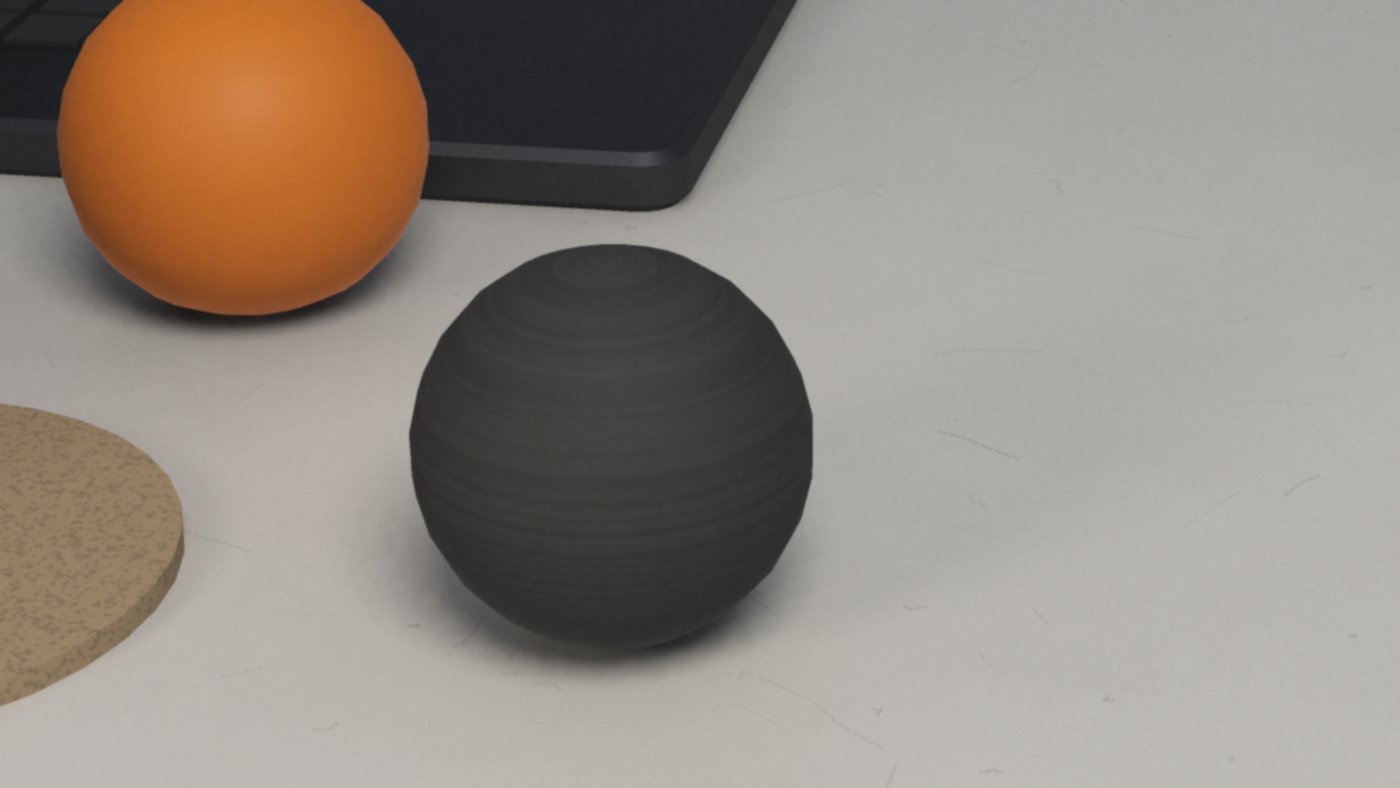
[INFO] estimated width of the ball: 0.055 m.
